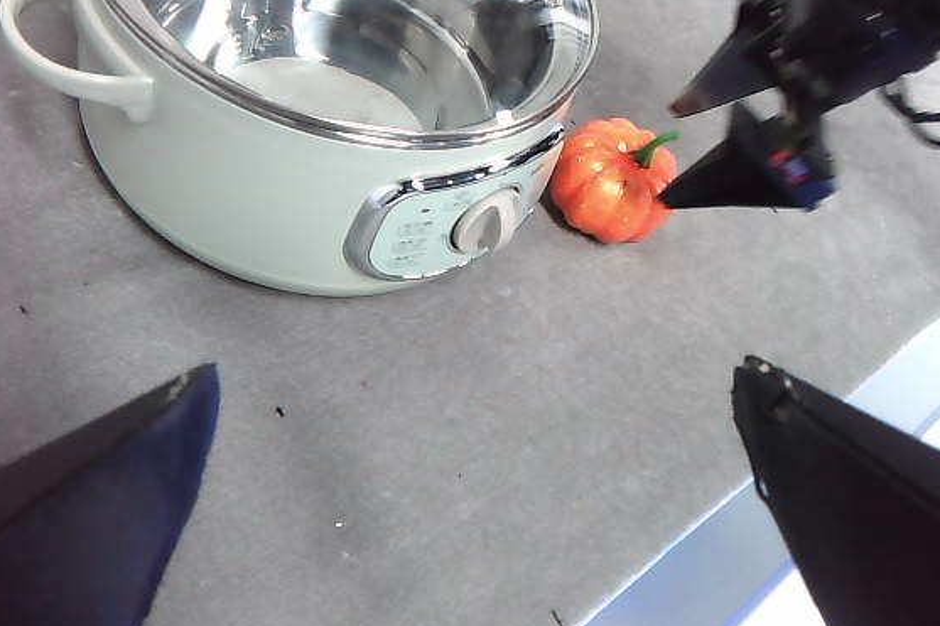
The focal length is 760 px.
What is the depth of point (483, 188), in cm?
34.0
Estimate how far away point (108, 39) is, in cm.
30.7
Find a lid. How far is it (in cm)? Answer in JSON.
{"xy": [363, 26], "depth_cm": 48.6}
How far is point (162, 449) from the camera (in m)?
0.110
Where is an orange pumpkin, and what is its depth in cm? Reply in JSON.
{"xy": [615, 169], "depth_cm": 46.8}
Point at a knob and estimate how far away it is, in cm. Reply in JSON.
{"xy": [488, 225], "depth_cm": 35.9}
